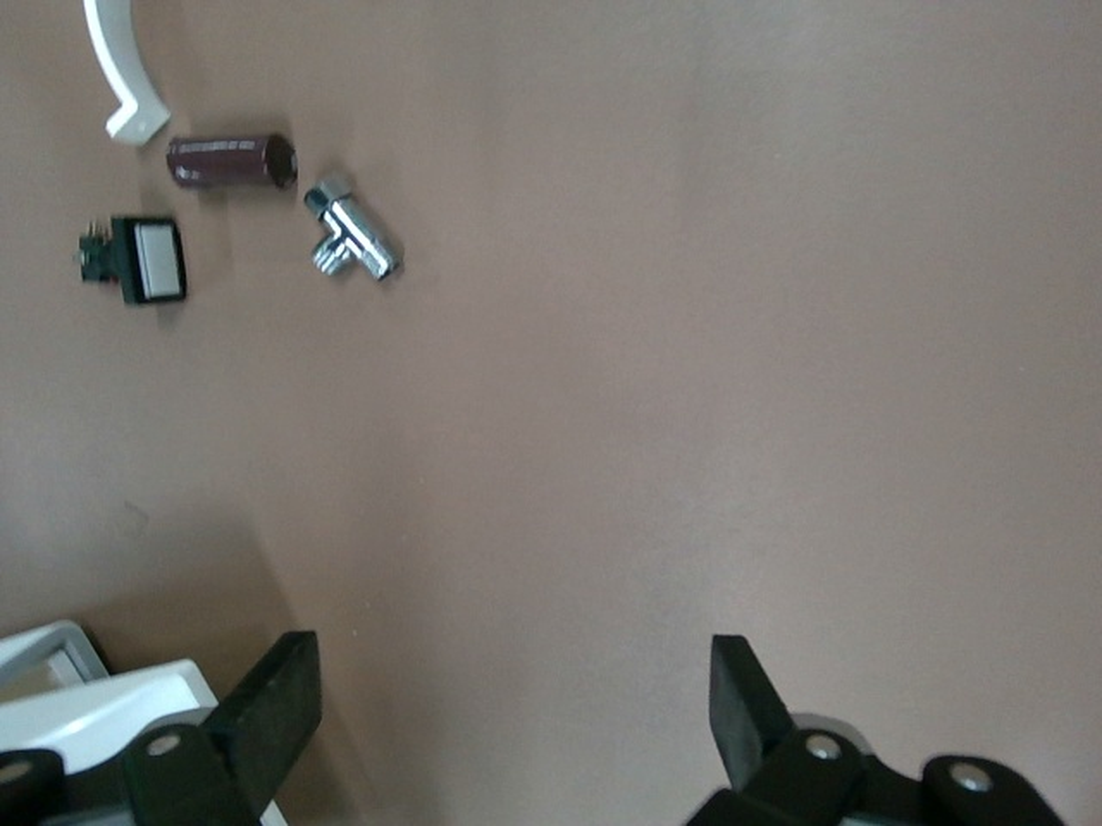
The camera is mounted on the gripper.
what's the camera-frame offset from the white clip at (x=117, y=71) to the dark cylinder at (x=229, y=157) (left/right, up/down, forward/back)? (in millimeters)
right: 62 mm, down: 48 mm, back: 3 mm
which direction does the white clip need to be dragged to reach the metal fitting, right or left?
right
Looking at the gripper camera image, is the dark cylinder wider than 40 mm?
nope
